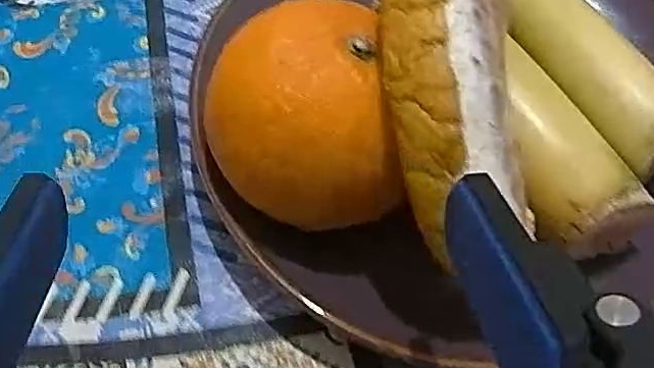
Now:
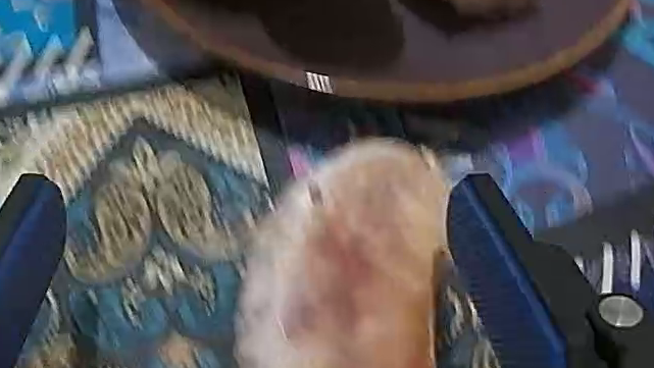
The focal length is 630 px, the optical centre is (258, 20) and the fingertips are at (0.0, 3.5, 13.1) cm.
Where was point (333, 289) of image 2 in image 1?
out of view
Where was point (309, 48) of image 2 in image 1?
[418, 311]
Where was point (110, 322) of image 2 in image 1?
out of view
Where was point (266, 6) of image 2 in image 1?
[374, 260]
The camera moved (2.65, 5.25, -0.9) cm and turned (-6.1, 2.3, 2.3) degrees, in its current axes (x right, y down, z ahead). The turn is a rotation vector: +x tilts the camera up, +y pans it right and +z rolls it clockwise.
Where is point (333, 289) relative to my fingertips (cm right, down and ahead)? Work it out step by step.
Same point in image 1: out of view, so can't triangulate
Estimated depth ≈ 11.8 cm
Right of the camera ≈ 1.5 cm
Down from the camera ≈ 5.4 cm
Offset = (right, down, depth) - fingertips = (1.5, 5.4, 11.8) - (0.0, 3.5, 13.1) = (1.5, 1.9, -1.3) cm
Between the fingers? maybe
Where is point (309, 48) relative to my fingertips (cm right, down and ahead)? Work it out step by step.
Same point in image 1: (418, 311)
Lens distortion: too large to triangulate
Estimated depth ≈ 17.2 cm
Right of the camera = (x - centre x) · depth / focal length = (309 - 258) · 17.2 / 630 = 1.4 cm
Down from the camera = (y - centre y) · depth / focal length = (48 - 20) · 17.2 / 630 = 0.8 cm
Offset = (right, down, depth) - fingertips = (1.4, 0.8, 17.2) - (0.0, 3.5, 13.1) = (1.4, -2.7, 4.1) cm
Between the fingers? no
